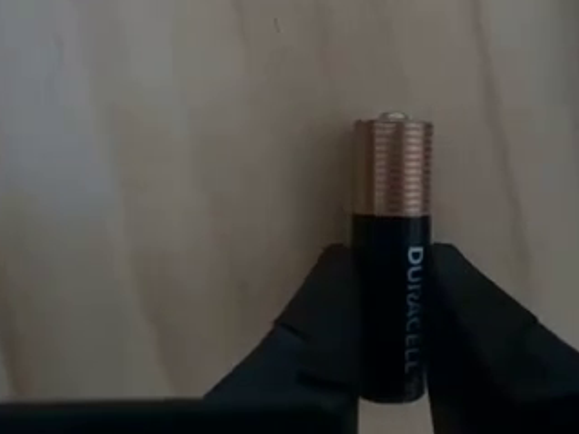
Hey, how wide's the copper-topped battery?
~1.2 cm
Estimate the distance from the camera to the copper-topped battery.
~9.7 cm
